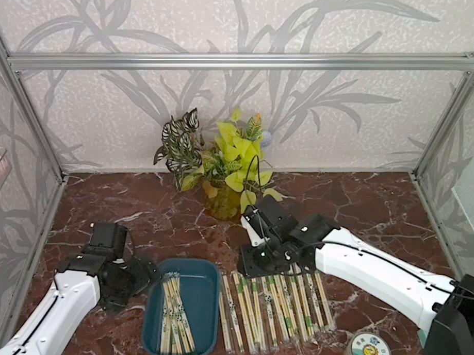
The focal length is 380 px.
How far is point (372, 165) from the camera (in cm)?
127.3
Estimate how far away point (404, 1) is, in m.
0.874
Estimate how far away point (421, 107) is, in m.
1.096
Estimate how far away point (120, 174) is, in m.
1.261
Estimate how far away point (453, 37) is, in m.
0.937
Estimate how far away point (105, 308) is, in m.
0.790
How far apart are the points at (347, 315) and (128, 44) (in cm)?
86.3
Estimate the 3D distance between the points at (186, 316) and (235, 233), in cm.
28.9
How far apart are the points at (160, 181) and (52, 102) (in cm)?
37.7
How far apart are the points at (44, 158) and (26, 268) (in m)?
0.337
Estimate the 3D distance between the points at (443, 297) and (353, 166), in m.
0.851
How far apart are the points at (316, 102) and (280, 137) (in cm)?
15.4
